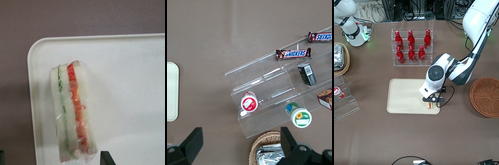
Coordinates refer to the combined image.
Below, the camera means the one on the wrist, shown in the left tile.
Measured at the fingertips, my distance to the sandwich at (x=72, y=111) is 69 millimetres.
